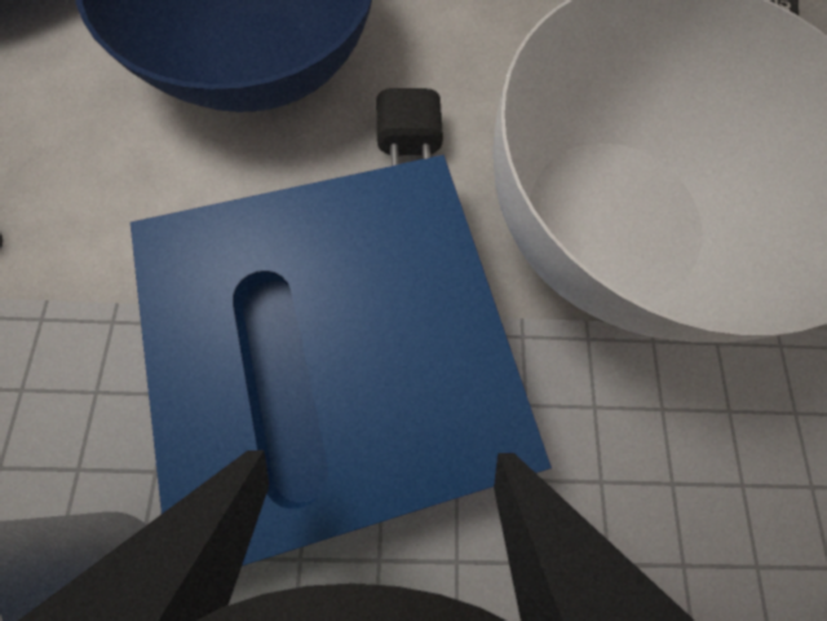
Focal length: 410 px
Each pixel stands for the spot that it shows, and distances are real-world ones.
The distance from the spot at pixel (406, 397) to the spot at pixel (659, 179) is 205mm.
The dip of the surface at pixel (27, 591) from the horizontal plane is 82 degrees.
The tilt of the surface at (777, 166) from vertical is 28 degrees.
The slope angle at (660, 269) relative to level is 0 degrees.
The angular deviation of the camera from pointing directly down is 16 degrees.
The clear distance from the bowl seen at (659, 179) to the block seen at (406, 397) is 18mm.
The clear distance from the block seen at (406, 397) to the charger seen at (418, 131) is 5mm.
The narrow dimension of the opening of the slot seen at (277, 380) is 28mm.
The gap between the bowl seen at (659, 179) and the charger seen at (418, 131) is 42mm.
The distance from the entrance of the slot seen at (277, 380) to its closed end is 15mm.
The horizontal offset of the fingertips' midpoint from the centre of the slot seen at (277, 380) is 59mm.
